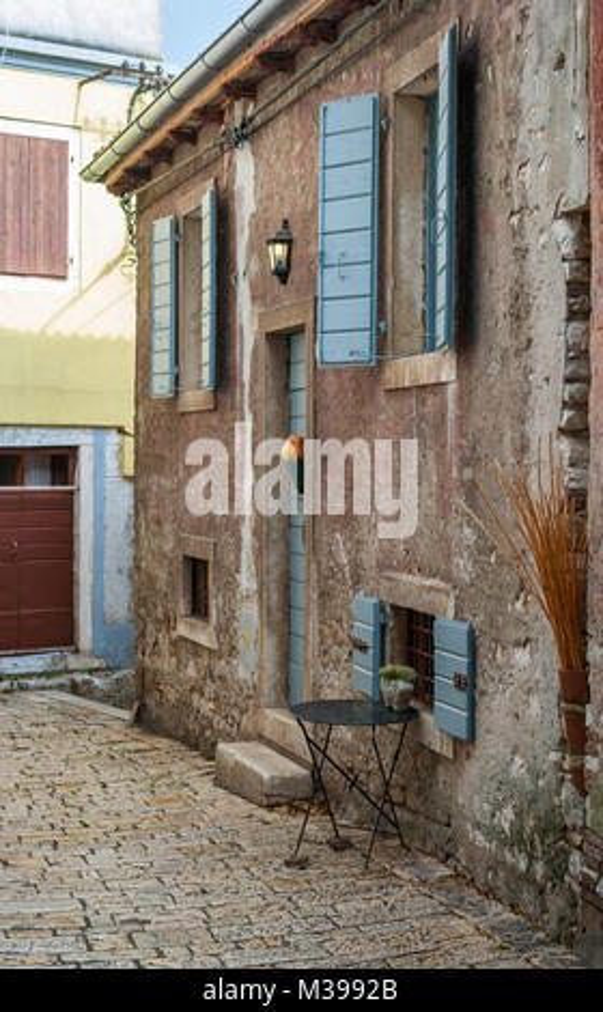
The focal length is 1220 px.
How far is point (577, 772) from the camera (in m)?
4.895
